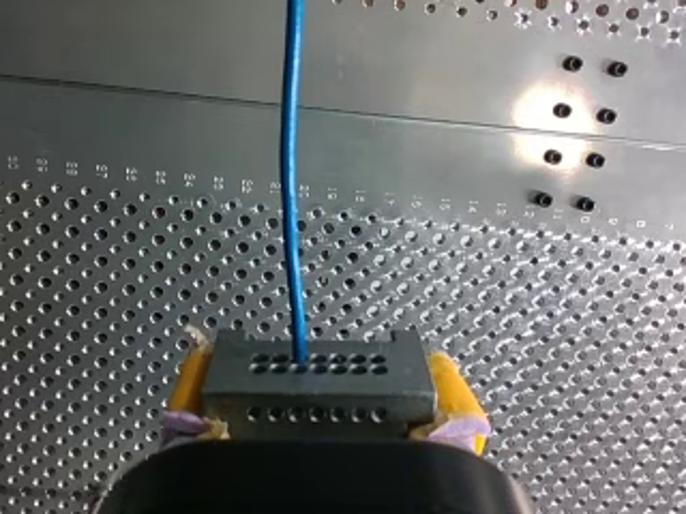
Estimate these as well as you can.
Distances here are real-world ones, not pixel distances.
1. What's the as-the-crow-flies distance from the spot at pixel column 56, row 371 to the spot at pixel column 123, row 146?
0.181 metres
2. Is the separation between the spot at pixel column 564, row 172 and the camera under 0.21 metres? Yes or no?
no
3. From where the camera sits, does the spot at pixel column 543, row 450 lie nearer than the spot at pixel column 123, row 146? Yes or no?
no
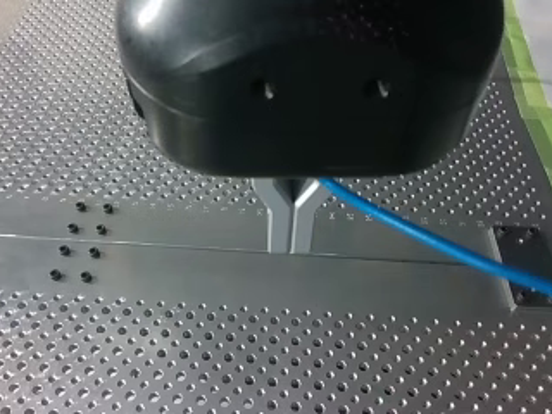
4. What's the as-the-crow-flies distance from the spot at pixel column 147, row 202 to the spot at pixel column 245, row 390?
0.241 metres
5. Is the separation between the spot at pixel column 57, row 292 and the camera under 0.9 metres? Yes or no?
yes
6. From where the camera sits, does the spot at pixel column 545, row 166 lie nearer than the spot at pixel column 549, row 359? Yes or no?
no
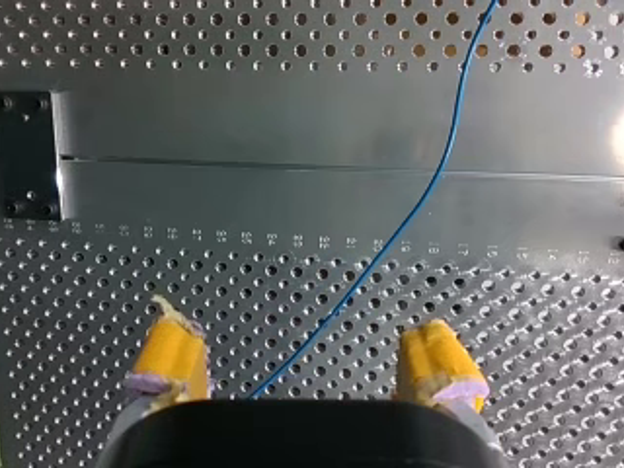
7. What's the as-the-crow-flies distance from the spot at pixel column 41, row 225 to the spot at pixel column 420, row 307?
0.306 metres
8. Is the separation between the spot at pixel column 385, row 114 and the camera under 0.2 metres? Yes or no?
no
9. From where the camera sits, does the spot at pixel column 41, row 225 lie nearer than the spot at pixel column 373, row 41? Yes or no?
no
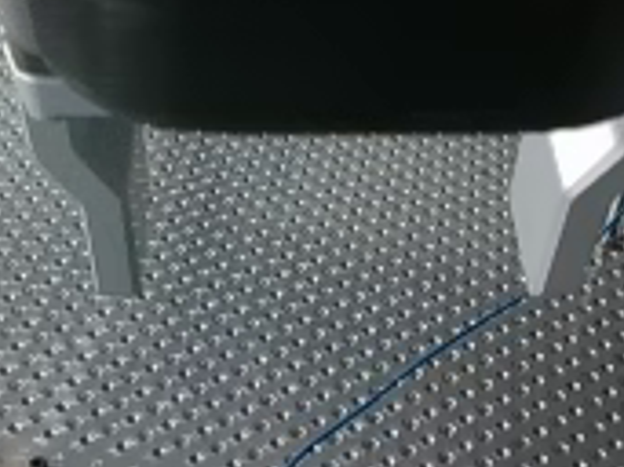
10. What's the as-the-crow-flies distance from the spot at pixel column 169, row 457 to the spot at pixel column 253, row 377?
0.075 metres
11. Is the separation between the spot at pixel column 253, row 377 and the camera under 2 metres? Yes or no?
yes
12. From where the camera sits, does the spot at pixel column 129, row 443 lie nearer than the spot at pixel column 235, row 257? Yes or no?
yes
